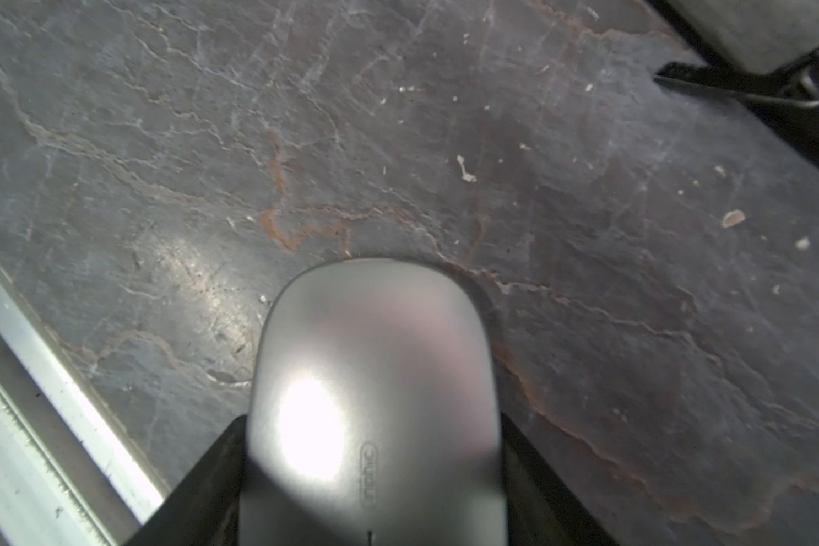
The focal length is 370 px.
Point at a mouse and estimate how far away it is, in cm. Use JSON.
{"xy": [373, 483], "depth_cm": 7.2}
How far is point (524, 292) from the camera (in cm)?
10.3
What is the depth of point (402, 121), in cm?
11.1
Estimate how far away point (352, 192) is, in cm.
10.9
